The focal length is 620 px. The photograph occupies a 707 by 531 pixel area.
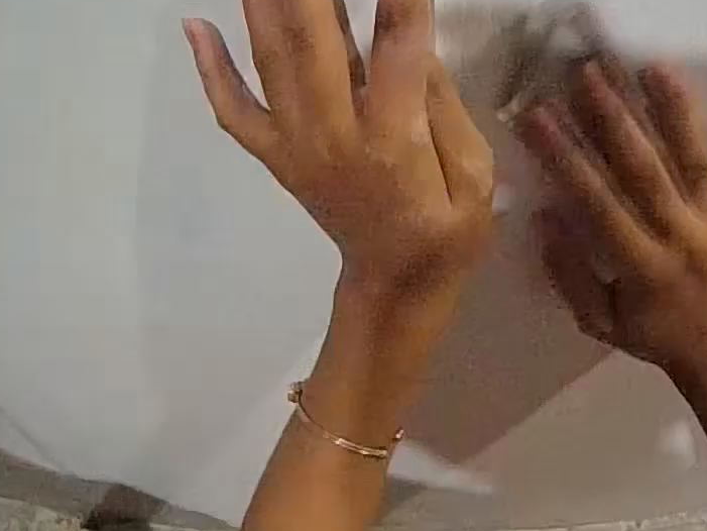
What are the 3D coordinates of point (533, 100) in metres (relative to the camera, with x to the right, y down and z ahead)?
(0.065, -0.061, 0.215)

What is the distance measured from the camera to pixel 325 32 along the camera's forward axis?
0.182 m

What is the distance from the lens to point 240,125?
220mm

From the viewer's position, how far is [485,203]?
0.705ft

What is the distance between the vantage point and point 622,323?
26.0 centimetres

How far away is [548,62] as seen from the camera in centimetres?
20.4

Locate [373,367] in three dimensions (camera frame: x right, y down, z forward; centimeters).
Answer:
(0.8, 4.2, 25.4)

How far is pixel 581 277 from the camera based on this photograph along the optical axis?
0.841 feet

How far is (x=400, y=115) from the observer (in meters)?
0.189

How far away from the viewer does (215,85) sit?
0.215 meters

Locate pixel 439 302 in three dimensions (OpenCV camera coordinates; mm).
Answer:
(34, 15, 247)

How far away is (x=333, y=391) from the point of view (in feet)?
0.877
